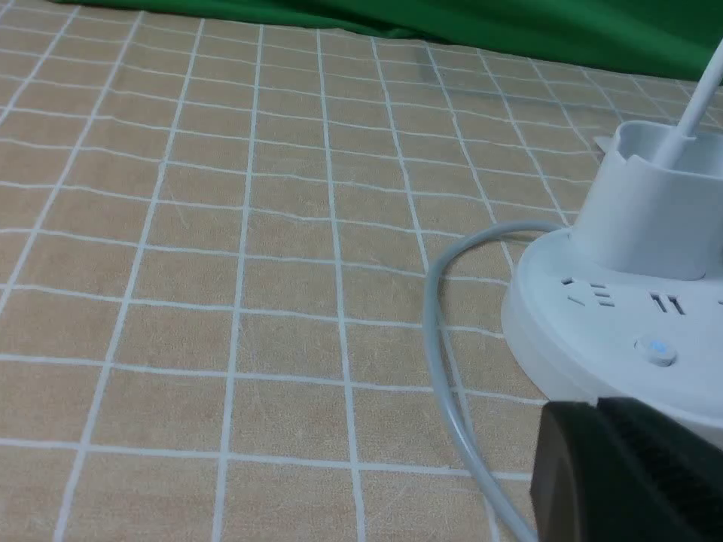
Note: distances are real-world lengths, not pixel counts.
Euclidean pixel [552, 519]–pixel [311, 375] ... 193 mm
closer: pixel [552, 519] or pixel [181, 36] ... Pixel [552, 519]
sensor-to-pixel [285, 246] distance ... 363 mm
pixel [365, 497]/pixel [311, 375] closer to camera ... Pixel [365, 497]
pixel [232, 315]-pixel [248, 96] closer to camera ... Pixel [232, 315]
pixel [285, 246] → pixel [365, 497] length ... 154 mm
